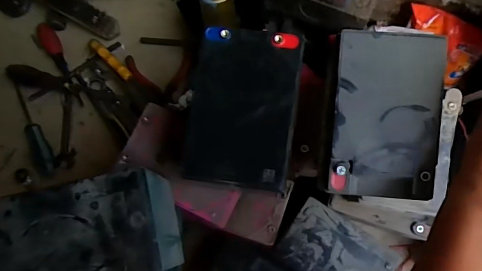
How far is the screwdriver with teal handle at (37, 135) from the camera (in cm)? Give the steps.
Edge pixels: (18, 85), (44, 176)
Real size ≈ 16.2 cm
Size in pixels = sqrt((44 - 18)^2 + (176 - 85)^2) = 95 px
Focal length ≈ 380 px
Depth = focal length * real size / size in pixels = 380 * 16.2 / 95 = 64.8 cm
